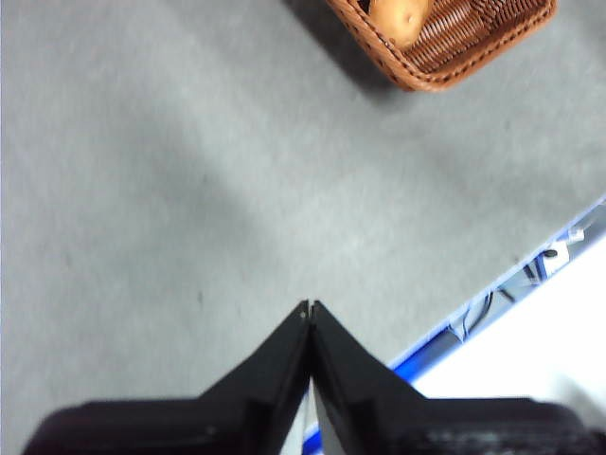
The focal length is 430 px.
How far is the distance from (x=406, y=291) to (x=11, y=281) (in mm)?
365

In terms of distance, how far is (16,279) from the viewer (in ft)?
1.275

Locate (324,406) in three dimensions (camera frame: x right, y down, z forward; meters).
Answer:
(0.003, 0.041, 0.099)

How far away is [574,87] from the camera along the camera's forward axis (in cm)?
52.6

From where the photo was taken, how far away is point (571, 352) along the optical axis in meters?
0.422

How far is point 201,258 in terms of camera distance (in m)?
0.412

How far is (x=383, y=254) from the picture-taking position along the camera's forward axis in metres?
0.433

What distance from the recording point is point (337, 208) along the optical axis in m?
0.444

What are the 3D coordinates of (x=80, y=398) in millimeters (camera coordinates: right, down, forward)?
(-193, 144, 364)

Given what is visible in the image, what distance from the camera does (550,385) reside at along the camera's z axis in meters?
0.411

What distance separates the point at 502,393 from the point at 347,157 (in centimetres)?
27.7

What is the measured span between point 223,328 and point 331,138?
0.749ft

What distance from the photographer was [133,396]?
368 mm

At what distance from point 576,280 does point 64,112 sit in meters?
0.555

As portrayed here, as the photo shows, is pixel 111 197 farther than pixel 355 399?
Yes

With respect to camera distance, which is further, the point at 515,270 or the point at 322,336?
the point at 515,270

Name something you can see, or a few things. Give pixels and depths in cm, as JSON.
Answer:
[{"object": "potato", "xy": [397, 18], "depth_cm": 45.8}]

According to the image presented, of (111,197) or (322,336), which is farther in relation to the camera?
(111,197)
